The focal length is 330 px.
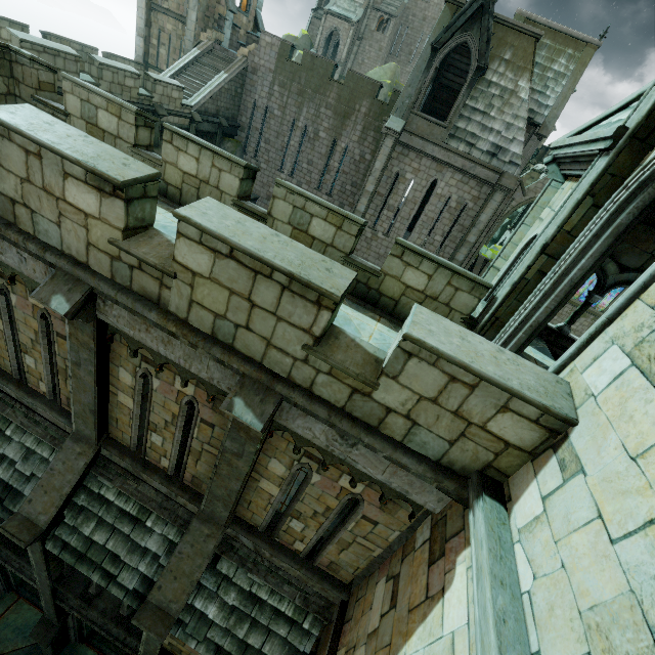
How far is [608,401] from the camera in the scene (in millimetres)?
3109

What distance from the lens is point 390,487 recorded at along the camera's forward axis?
16.1 ft

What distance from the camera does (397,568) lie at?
5.43 metres

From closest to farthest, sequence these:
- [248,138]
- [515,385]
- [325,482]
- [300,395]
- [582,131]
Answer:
[515,385]
[300,395]
[325,482]
[582,131]
[248,138]

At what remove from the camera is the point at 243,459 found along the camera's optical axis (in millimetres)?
5414

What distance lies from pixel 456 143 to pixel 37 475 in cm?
2136

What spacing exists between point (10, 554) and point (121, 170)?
1061 centimetres

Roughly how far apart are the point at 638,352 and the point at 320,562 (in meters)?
6.33

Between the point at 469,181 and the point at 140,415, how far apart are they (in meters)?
19.1

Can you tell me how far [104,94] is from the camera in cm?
720

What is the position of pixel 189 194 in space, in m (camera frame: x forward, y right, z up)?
(7.56, -3.18, 3.06)

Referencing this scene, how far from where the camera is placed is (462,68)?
23.0 metres

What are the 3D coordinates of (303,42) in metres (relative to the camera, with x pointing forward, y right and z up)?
(45.66, -3.35, 39.74)

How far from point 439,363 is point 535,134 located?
2506 cm

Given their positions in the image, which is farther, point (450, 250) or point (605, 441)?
point (450, 250)

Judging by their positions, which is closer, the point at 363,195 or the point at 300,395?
the point at 300,395

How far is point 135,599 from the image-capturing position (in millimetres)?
6887

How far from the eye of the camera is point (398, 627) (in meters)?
4.51

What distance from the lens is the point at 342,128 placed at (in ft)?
72.5

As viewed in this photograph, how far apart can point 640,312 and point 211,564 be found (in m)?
8.50

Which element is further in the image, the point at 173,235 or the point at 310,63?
the point at 310,63

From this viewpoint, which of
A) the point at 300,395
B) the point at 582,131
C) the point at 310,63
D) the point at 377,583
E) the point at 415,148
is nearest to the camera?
the point at 300,395

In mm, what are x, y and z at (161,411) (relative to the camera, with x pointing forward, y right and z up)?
(6047, -3071, -1559)
